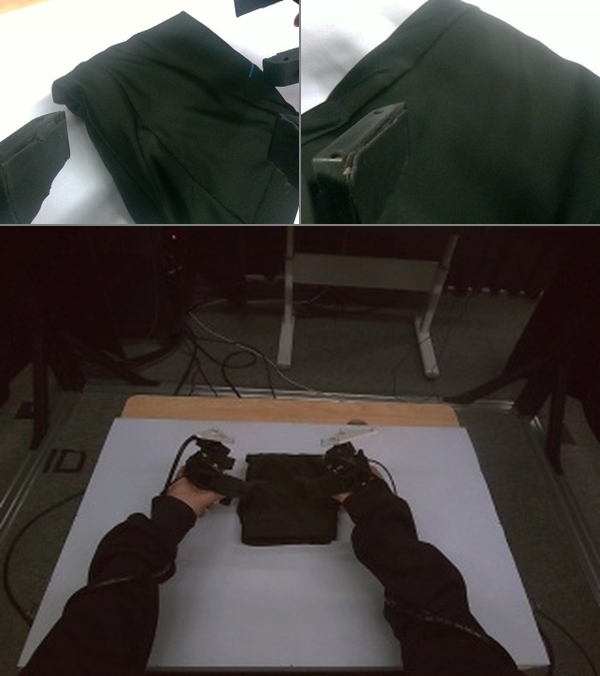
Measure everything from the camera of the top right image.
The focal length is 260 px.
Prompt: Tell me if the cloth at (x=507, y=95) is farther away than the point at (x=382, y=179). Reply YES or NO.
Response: YES

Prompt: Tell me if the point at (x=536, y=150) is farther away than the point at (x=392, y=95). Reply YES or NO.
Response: NO

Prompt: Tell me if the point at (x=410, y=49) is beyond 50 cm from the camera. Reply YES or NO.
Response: NO

